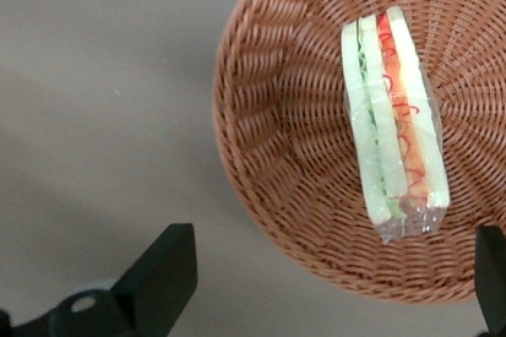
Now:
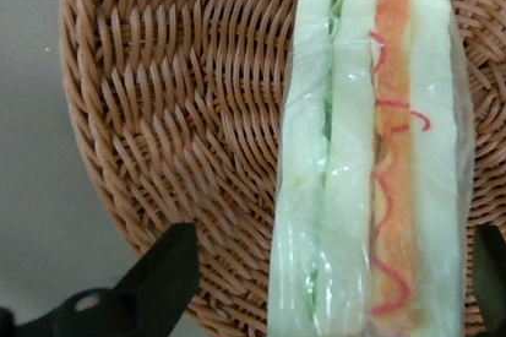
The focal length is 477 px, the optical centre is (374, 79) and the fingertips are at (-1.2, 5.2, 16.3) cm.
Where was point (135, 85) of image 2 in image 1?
[250, 127]
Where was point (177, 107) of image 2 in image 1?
[269, 139]
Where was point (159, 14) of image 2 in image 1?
[259, 86]
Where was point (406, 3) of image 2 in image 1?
[397, 59]
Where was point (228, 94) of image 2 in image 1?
[297, 128]
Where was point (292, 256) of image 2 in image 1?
[372, 172]
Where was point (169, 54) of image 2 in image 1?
[264, 108]
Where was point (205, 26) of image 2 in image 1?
[279, 90]
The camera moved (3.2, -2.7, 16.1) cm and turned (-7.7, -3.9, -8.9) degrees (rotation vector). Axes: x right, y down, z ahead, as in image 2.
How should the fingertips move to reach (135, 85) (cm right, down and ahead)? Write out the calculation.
In image 1: (250, 127)
Lens distortion: small
Without the rotation = (250, 127) rotated by (7.7, 3.9, 8.9) degrees = (283, 46)
Shift in x = 283 - 135 = 148 px
Pixels from centre = 283 - 374 = -91 px
Depth = (focal length × move right - pixels from centre × move ahead) / shift = (477 × 3.2 - (-91) × 16.1) / 148 = (1526.4 - (-1465.1)) / 148 = 2991.5 / 148 = 20.2 cm
Right of the camera = (x - centre x) × depth / focal length = (135 - 374) × 20.2 / 477 = -10.1 cm
Down from the camera = (y - centre y) × depth / focal length = (85 - 79) × 20.2 / 477 = 0.3 cm
From the fingertips = (right, down, depth) - fingertips = (-10.1, 0.3, 20.2) - (-1.2, 5.2, 16.3) = (-8.9, -4.9, 3.9) cm
Between the fingers? no
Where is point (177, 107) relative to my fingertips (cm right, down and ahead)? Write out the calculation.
In image 1: (269, 139)
Lens distortion: small
Without the rotation = (269, 139) rotated by (7.7, 3.9, 8.9) degrees = (300, 60)
Shift in x = 300 - 177 = 123 px
Pixels from centre = 300 - 374 = -74 px
Depth = (focal length × move right - pixels from centre × move ahead) / shift = (477 × 3.2 - (-74) × 16.1) / 123 = (1526.4 - (-1191.4)) / 123 = 2717.8 / 123 = 22.1 cm
Right of the camera = (x - centre x) × depth / focal length = (177 - 374) × 22.1 / 477 = -9.1 cm
Down from the camera = (y - centre y) × depth / focal length = (107 - 79) × 22.1 / 477 = 1.3 cm
From the fingertips = (right, down, depth) - fingertips = (-9.1, 1.3, 22.1) - (-1.2, 5.2, 16.3) = (-7.9, -3.9, 5.8) cm
Between the fingers? no
